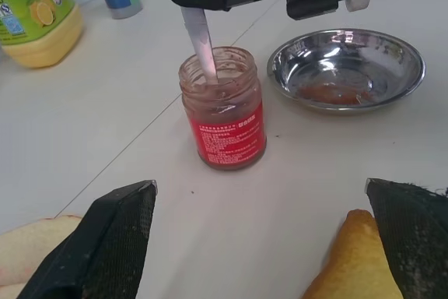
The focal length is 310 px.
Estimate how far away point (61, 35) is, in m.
0.448
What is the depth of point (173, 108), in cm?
33.3
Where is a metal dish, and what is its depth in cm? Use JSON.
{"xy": [411, 54], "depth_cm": 28.5}
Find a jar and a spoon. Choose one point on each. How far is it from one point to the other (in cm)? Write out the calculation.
Jar: pixel (223, 106), depth ~ 20.3 cm
Spoon: pixel (199, 36), depth ~ 18.3 cm
Difference in the image plane ~ 4.1 cm
Depth difference = 20.3 - 18.3 = 2.0 cm
Distance = sqrt(difference in the image plane**2 + depth difference**2) = sqrt(4.1**2 + 2.0**2) = 4.6 cm
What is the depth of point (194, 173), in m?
0.260
